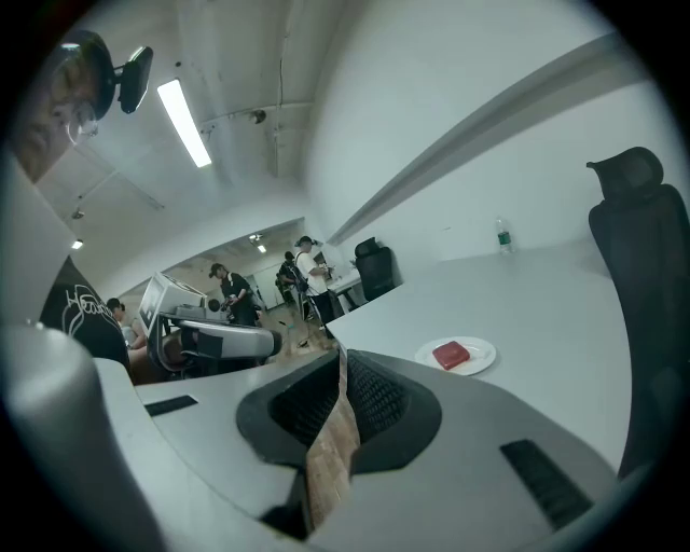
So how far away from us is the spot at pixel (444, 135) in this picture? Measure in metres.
0.624 metres
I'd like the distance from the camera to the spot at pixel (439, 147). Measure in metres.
0.746 metres
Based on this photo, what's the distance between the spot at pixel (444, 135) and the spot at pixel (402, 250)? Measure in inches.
40.6 inches
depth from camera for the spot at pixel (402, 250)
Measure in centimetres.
152.2 centimetres
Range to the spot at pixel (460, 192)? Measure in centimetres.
82.0 centimetres
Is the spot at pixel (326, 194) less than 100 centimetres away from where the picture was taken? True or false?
false
